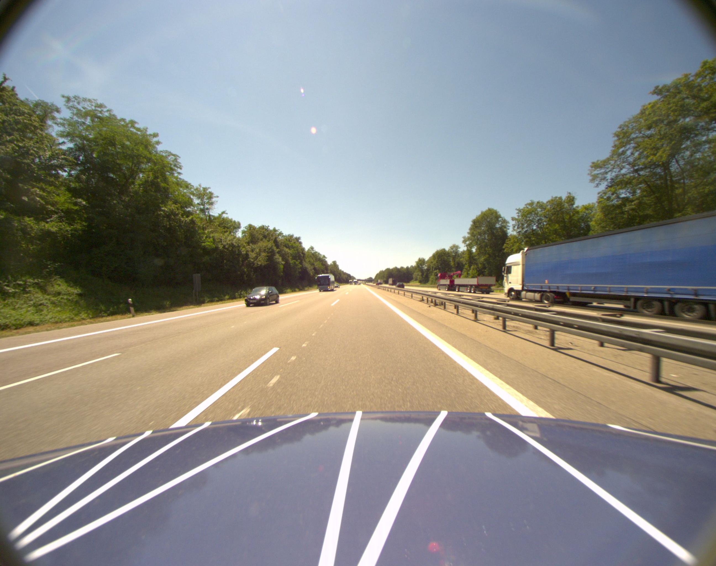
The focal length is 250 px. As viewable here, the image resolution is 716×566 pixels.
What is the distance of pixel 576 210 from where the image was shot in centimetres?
5776

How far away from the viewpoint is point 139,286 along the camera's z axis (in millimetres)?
20226

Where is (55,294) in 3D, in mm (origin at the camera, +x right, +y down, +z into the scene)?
(-17347, 481, 14357)

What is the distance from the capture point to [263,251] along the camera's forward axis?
4676 cm

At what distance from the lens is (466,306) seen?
9570 mm

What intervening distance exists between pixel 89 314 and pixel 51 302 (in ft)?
5.95

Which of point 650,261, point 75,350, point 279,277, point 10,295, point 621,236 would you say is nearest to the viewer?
point 75,350

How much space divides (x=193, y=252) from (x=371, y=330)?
84.4ft

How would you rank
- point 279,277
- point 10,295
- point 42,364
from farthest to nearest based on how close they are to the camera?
point 279,277, point 10,295, point 42,364

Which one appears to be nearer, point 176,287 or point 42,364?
point 42,364

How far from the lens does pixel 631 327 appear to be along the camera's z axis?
5.19m

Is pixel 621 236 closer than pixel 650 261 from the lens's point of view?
No

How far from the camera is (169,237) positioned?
2252cm

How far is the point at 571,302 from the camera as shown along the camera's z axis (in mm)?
14563

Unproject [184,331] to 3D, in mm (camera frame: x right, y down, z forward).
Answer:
(-6703, 1744, 9659)

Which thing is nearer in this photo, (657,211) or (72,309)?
(72,309)

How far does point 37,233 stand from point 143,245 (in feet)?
18.5

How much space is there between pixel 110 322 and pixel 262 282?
32862 millimetres

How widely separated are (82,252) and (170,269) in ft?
18.8

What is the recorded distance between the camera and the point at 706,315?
8.91m

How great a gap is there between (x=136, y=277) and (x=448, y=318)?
22.9 meters

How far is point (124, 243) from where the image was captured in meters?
19.2

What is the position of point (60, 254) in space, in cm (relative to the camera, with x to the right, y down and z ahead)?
(-2133, -220, 1796)
